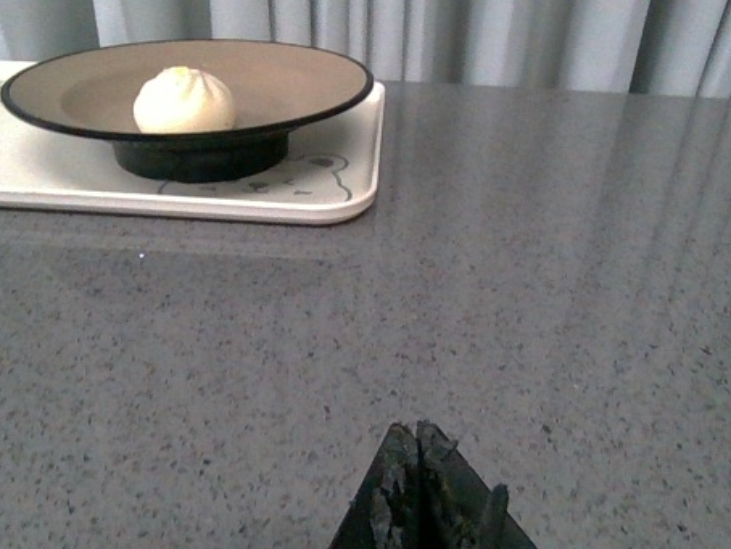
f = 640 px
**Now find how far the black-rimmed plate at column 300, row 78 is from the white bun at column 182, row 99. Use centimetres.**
12.2 cm

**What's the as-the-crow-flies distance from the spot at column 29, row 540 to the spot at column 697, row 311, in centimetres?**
28.3 cm

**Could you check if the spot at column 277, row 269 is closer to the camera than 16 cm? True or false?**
false

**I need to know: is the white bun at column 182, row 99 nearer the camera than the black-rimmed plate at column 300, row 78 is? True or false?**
true

